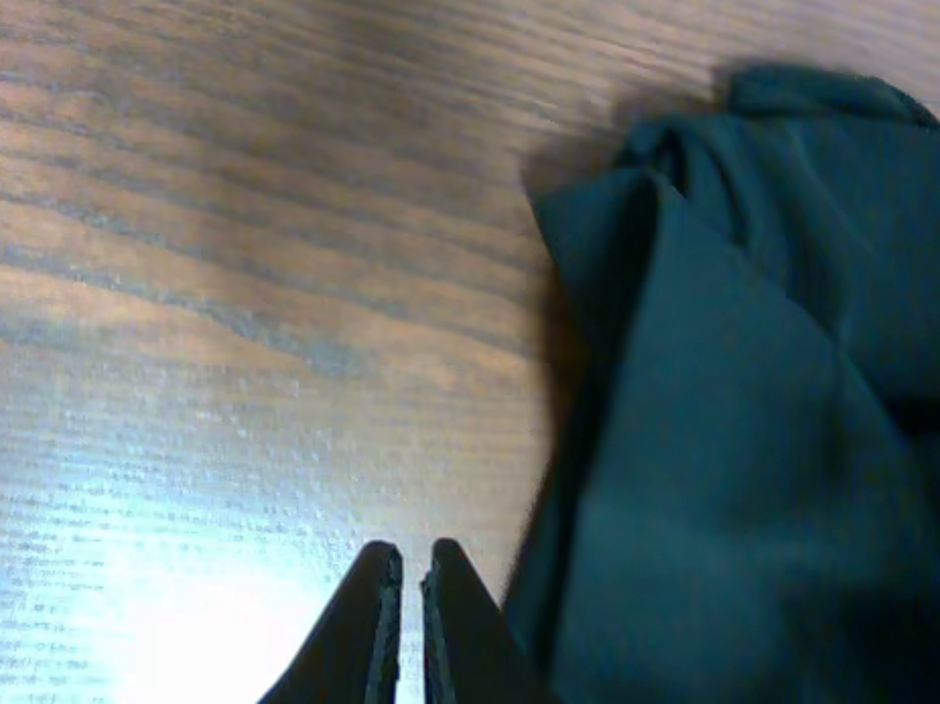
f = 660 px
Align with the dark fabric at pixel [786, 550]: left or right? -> Right
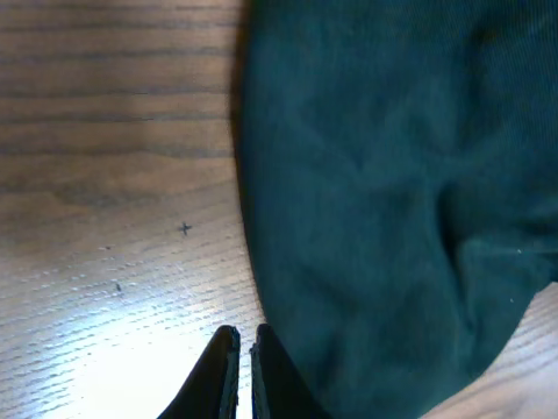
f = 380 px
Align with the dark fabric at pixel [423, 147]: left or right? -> Right
